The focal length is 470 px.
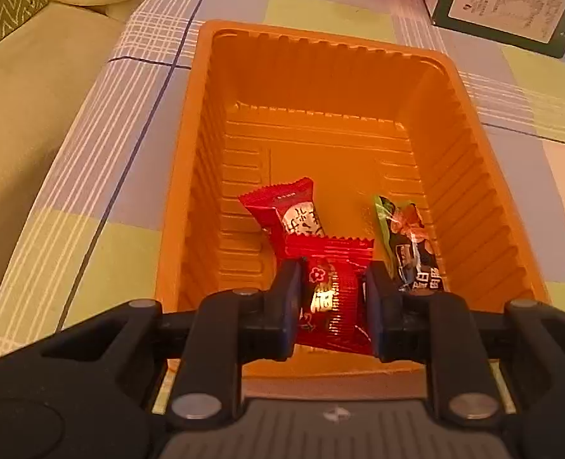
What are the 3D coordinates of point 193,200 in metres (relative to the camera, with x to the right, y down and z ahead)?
(-0.049, -0.015, 0.255)

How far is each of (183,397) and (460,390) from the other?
0.136 ft

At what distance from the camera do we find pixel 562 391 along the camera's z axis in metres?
0.060

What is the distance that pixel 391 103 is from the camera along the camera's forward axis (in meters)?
0.391

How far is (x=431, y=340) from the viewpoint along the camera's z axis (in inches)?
3.32

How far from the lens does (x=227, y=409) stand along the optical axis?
0.216 feet

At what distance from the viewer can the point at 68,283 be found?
27.7cm

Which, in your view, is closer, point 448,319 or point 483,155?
point 448,319

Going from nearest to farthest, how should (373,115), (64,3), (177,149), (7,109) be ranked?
(177,149) < (373,115) < (7,109) < (64,3)

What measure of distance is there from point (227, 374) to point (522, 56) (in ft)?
1.931

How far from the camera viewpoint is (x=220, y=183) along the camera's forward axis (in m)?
0.334

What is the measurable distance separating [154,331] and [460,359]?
0.060 metres

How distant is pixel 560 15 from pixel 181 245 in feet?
1.788

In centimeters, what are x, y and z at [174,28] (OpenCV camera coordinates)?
(-11.2, -19.6, 43.7)

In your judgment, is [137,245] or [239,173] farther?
[239,173]

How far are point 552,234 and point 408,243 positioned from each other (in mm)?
155

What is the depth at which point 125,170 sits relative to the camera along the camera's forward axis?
0.333 metres

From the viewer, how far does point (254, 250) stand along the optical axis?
12.24 inches

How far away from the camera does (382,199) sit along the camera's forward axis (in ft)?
1.077

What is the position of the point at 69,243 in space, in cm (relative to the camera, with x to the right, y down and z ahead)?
(-14.1, 1.3, 29.3)

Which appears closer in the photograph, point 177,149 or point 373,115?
point 177,149

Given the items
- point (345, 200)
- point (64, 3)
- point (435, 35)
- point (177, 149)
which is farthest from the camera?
point (64, 3)

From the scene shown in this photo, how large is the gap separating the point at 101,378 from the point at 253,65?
13.06 inches
